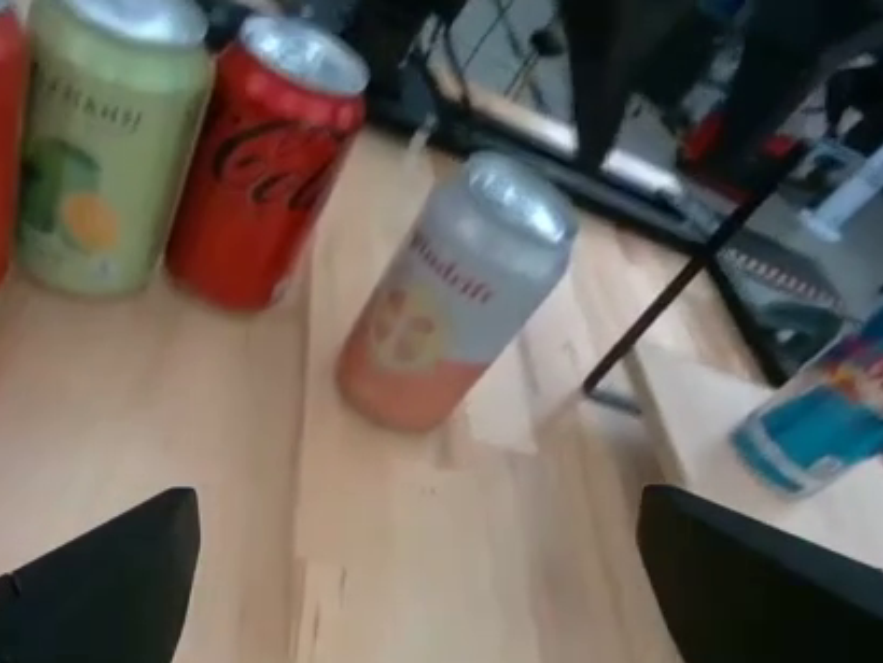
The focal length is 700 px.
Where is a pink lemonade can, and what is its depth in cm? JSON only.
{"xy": [483, 257], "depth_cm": 27.4}
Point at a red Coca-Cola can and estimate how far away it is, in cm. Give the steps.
Location: (287, 108)
Endpoints: (202, 135), (327, 194)
Size in pixels = sqrt((327 - 202)^2 + (194 - 135)^2) = 138 px
Physical size ≈ 5.7 cm
Distance = focal length * physical size / size in pixels = 700 * 5.7 / 138 = 28.9 cm
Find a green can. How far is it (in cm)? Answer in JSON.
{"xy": [119, 57], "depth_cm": 24.0}
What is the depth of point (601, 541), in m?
0.358
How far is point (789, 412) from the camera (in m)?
0.355
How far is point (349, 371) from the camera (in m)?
0.338
